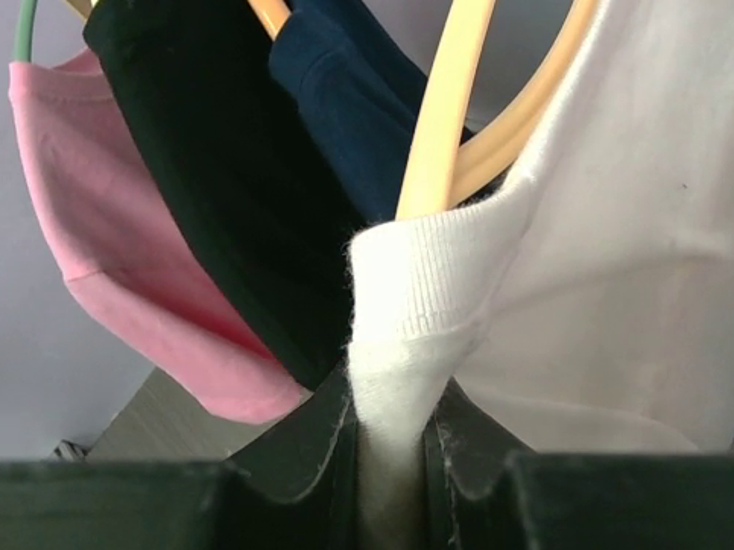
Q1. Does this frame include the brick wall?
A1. no

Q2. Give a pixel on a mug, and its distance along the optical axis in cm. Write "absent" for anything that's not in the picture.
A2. absent

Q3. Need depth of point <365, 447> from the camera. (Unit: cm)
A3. 9.7 cm

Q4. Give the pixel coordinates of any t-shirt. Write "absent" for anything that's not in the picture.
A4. <409, 286>

